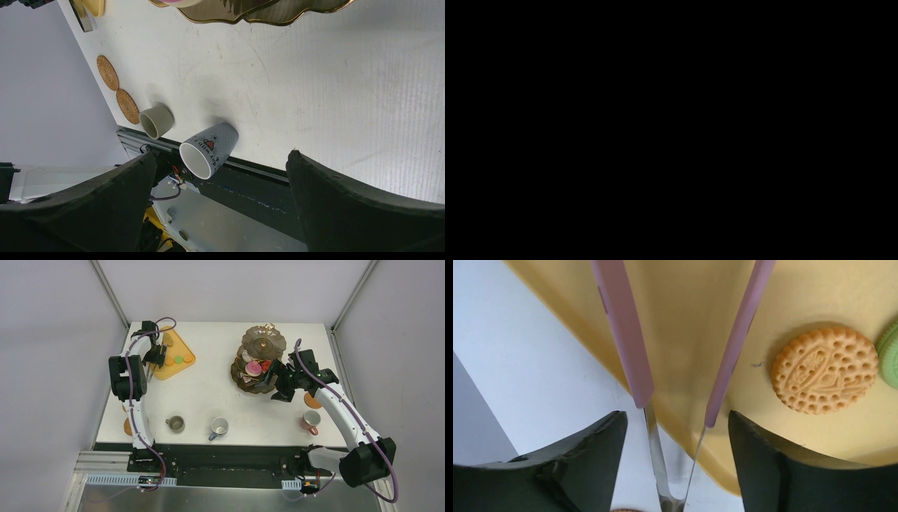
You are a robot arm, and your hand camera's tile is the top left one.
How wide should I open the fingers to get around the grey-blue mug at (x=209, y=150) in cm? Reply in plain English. Measured across, the grey-blue mug at (x=209, y=150) comes to 6.3 centimeters.
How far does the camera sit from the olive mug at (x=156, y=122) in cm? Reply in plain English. The olive mug at (x=156, y=122) lies at roughly 46.9 centimeters from the camera.
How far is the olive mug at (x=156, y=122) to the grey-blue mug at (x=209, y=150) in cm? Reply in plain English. The vector from the olive mug at (x=156, y=122) to the grey-blue mug at (x=209, y=150) has a length of 18.3 centimeters.
